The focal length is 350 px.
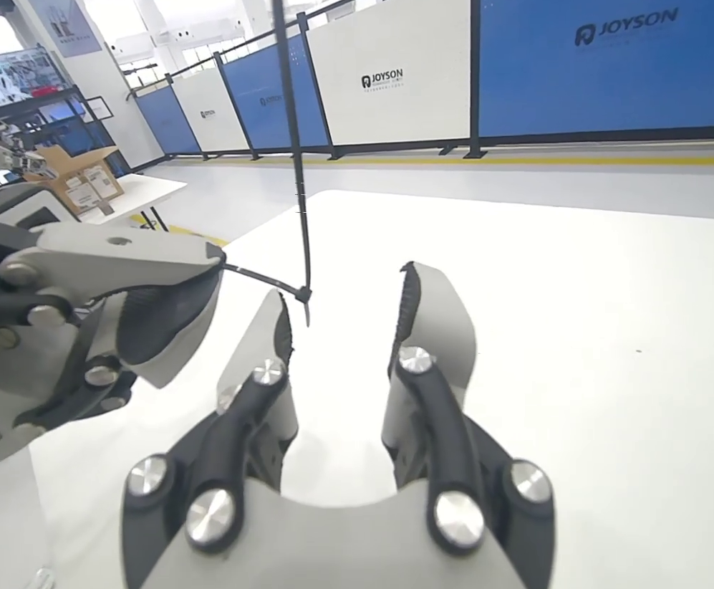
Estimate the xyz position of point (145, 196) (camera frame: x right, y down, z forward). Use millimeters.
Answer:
(-876, -408, 1303)

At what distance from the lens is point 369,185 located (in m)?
2.33

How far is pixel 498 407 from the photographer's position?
0.24m

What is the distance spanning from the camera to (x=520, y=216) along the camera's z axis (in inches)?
17.01

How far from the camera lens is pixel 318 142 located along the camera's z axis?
3.10 metres

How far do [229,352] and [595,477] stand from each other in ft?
1.03

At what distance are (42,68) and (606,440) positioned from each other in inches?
204.26

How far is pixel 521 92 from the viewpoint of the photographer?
198.0 centimetres

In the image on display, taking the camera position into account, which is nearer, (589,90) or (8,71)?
(589,90)

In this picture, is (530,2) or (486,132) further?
(486,132)

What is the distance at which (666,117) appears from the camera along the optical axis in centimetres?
169.0

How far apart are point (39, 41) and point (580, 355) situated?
5.45m

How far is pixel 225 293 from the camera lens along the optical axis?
42.9cm

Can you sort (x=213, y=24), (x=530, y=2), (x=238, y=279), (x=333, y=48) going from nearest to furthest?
1. (x=238, y=279)
2. (x=530, y=2)
3. (x=333, y=48)
4. (x=213, y=24)

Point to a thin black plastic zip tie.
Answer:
[287,115]

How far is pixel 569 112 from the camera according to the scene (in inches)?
75.26

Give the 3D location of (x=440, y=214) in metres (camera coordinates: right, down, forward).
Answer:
(0.126, -0.119, 0.489)

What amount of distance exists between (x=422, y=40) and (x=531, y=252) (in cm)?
238.3
